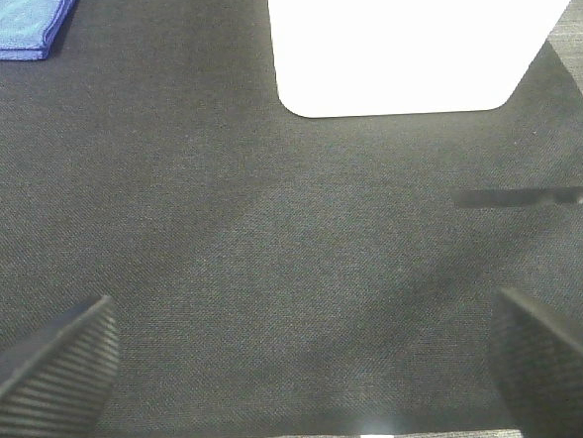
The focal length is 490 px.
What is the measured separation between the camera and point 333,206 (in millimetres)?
391

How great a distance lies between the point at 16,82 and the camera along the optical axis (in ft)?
1.524

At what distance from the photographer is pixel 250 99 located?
0.453 meters

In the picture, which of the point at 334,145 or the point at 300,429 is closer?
the point at 300,429

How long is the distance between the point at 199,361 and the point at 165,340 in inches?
1.08

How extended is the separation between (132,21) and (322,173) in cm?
27.4

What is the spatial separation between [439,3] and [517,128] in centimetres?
15.1

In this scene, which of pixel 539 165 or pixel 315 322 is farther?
pixel 539 165

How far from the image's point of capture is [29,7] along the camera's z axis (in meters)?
0.520

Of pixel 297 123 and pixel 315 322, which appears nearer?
pixel 315 322

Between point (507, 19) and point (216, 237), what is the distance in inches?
10.55

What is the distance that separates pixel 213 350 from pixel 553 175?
0.993 feet

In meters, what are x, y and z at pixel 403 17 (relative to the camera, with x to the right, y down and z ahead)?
(0.080, -0.144, 0.349)

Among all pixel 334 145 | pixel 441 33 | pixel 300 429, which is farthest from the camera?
pixel 334 145

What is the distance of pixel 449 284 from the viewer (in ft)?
1.167

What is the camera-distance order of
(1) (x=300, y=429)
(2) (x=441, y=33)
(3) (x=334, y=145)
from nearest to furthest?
(1) (x=300, y=429)
(2) (x=441, y=33)
(3) (x=334, y=145)

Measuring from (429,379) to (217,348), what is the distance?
0.139m

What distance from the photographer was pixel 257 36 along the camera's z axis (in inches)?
19.69

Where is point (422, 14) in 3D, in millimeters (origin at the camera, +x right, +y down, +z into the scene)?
(93, -146, 348)

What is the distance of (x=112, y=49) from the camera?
49.0 centimetres

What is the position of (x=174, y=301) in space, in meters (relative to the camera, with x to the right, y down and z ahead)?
(-0.081, 0.057, 0.350)

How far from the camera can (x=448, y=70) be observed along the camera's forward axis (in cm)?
39.9

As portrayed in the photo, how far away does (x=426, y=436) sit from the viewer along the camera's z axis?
305mm
